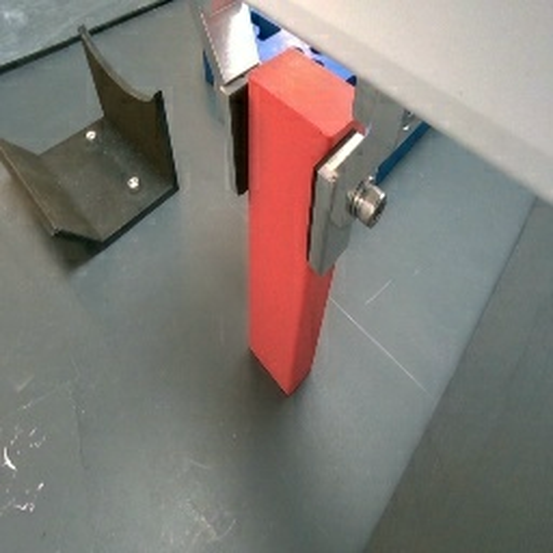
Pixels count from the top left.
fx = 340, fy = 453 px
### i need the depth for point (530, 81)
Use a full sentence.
The estimated depth of point (530, 81) from the camera is 6 cm.

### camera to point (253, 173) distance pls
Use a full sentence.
From where the picture was taken, point (253, 173) is about 15 cm away.

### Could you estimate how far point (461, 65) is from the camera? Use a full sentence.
The depth of point (461, 65) is 6 cm.

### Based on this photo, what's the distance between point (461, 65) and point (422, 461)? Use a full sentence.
The straight-line distance between point (461, 65) and point (422, 461) is 18 cm.

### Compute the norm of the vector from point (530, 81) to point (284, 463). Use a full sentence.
As the crow flies, point (530, 81) to point (284, 463) is 19 cm.

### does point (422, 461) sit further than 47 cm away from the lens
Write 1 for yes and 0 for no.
0

